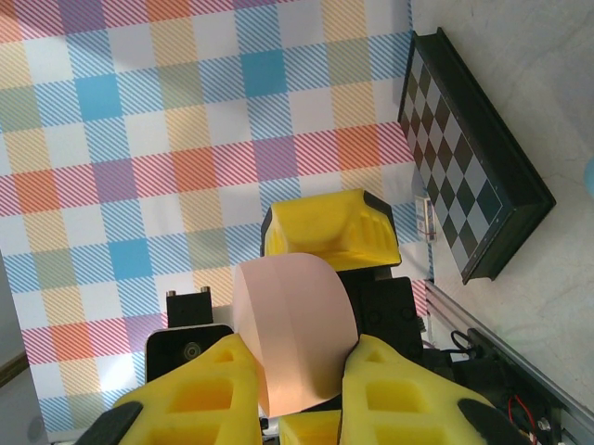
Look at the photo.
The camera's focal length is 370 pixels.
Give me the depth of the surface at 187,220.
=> About 0.794 meters
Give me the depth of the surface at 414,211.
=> About 0.788 meters
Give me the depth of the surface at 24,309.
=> About 0.836 meters
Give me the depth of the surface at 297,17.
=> About 0.736 meters
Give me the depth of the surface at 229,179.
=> About 0.780 meters
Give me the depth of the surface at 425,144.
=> About 0.587 meters
